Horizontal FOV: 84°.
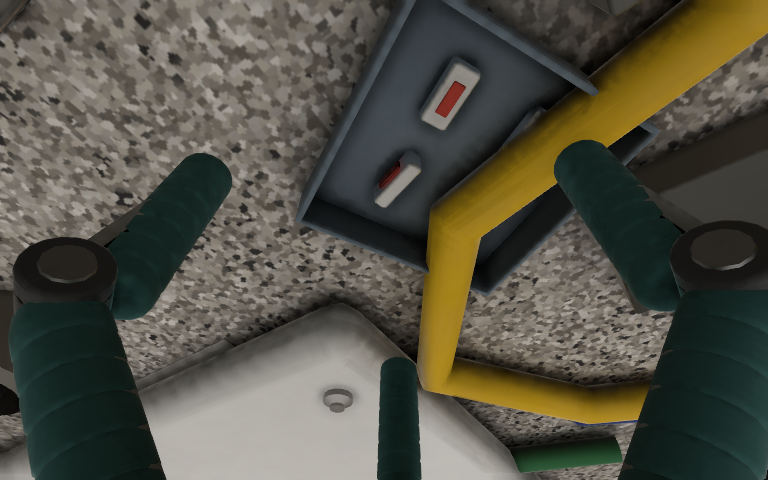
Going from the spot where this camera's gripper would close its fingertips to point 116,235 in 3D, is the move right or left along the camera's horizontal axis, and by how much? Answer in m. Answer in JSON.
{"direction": "left", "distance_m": 0.054}

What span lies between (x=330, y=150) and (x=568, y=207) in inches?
4.71

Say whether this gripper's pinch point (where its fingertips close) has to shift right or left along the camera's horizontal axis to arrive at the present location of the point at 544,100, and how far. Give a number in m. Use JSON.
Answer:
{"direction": "right", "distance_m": 0.070}

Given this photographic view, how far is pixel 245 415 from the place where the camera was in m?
0.303

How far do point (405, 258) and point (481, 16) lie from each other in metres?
0.122

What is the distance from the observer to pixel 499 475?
0.387m

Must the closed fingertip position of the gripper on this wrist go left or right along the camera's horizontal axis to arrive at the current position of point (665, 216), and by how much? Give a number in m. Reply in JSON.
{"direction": "right", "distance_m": 0.048}

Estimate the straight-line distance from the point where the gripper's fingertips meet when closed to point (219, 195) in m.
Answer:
0.052

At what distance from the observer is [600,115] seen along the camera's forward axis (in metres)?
0.168

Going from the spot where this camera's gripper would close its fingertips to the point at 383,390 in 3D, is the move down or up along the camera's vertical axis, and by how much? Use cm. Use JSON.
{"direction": "down", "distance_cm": 5.0}

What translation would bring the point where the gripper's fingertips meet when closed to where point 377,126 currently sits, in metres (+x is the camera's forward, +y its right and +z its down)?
(0.072, -0.006, -0.058)

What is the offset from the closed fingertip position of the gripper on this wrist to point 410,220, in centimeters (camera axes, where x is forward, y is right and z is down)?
(11.0, 1.2, -1.5)

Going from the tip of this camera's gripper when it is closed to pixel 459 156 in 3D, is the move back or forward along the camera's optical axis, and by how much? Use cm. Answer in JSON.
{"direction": "forward", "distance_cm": 8.3}

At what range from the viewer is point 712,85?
192 millimetres

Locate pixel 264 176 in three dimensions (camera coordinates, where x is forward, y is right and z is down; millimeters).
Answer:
(224, -63, -34)

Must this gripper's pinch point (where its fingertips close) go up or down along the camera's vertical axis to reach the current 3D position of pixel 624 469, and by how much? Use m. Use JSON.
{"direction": "down", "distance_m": 0.027}

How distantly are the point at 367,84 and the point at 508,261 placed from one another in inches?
5.04

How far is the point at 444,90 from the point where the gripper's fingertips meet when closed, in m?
0.089

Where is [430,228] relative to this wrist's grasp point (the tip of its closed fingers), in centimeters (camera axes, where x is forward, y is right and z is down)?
(8.8, 2.1, -0.9)

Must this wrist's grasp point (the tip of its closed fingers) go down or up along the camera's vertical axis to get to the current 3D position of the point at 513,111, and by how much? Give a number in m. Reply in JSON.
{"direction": "up", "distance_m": 0.063}
